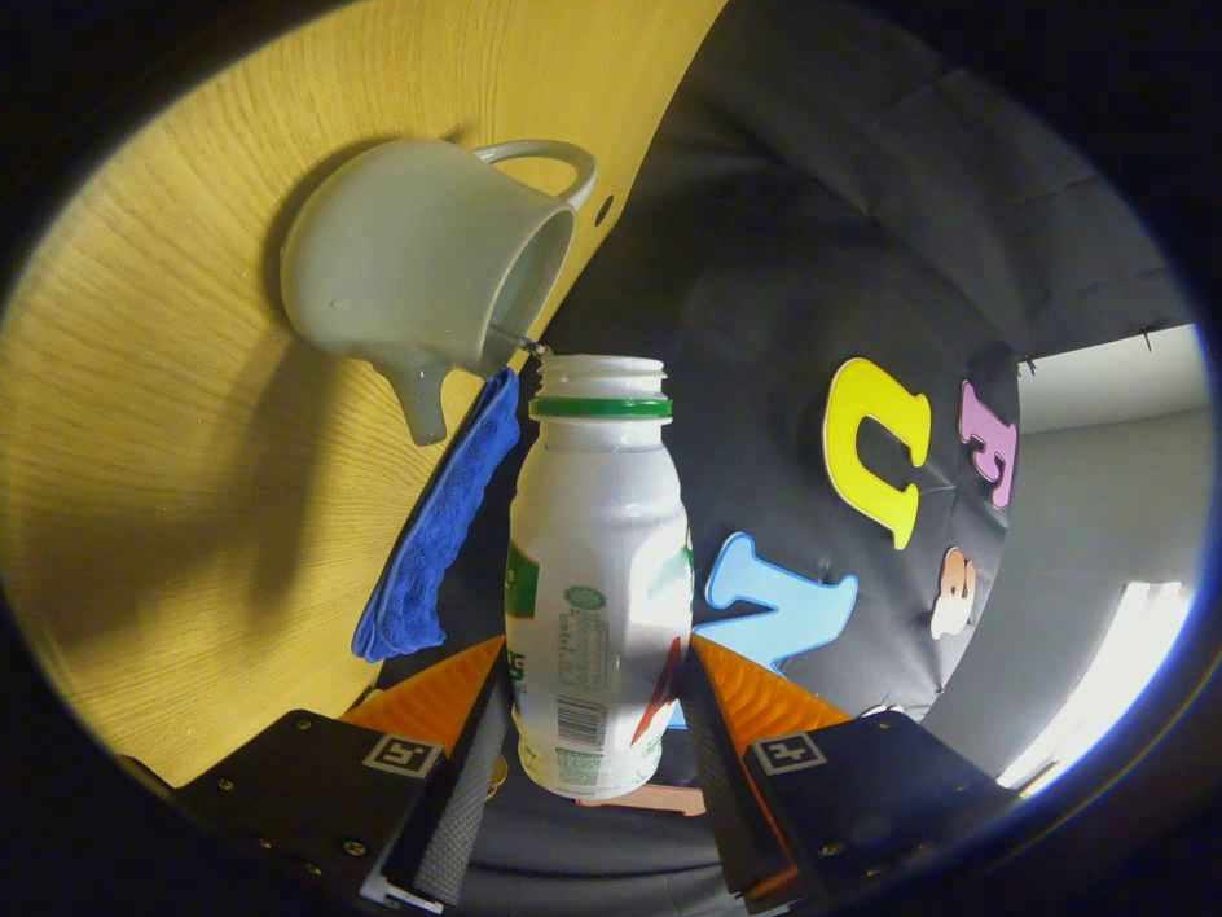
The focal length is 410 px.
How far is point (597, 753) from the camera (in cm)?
10.3
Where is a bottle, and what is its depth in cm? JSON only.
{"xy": [598, 575], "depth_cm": 8.9}
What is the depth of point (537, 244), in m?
0.11
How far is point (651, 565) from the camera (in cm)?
9.3
